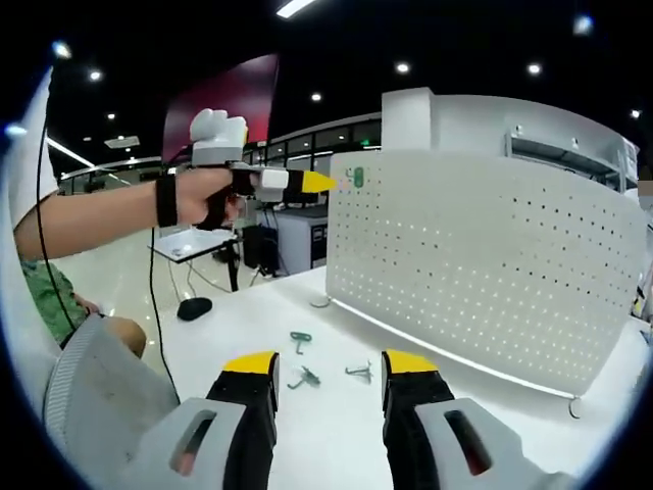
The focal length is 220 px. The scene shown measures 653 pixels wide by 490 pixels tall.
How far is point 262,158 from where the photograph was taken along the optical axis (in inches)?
209.35

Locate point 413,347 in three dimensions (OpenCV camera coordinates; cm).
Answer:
(16.9, 19.2, 38.0)

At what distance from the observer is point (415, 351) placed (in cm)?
36.6

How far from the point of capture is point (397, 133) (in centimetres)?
239.3

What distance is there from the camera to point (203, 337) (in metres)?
0.365

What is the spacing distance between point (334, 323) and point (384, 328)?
0.113 meters

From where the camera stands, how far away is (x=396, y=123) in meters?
2.363

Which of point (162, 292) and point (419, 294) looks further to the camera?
point (162, 292)

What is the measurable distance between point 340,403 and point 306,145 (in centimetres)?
510.4

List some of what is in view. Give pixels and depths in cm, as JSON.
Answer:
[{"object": "black mouse", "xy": [194, 306], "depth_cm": 43.0}, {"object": "white table", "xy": [255, 316], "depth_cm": 46.5}, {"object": "green hook assembly", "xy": [355, 178], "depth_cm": 44.0}, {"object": "grey hook", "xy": [358, 372], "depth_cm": 32.0}]

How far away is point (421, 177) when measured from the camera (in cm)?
33.6

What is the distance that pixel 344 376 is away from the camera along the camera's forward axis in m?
0.313

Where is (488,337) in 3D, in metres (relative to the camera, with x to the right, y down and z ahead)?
(0.279, 0.150, 0.281)

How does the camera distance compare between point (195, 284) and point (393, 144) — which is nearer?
point (195, 284)

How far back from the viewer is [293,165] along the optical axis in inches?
191.87

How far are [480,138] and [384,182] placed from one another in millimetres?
2597

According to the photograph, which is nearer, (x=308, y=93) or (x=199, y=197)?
(x=199, y=197)

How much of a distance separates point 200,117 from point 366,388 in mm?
440
